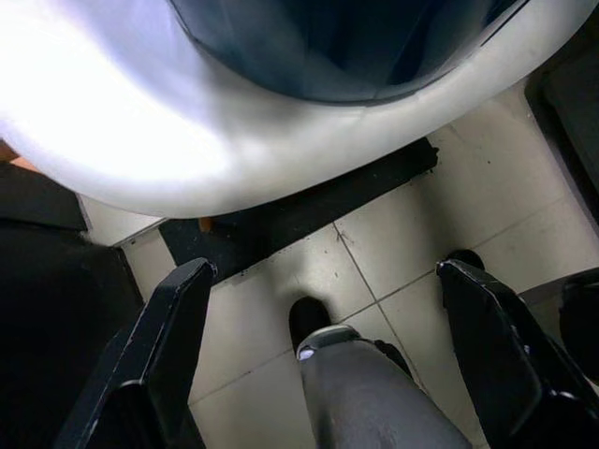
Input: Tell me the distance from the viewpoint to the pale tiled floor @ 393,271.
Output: 26.2 inches
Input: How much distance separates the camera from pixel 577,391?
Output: 2.5 inches
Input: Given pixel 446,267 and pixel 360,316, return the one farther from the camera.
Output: Pixel 360,316
